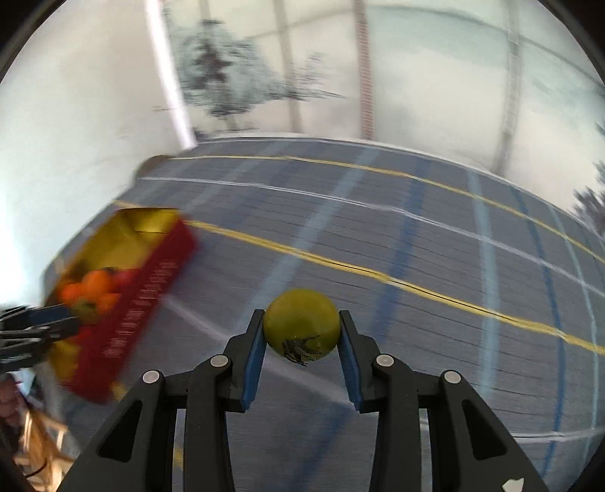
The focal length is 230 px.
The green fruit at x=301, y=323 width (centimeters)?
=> The green fruit at x=301, y=323: about 3 cm.
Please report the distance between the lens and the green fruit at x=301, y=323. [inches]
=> It's roughly 4 in from the lens.
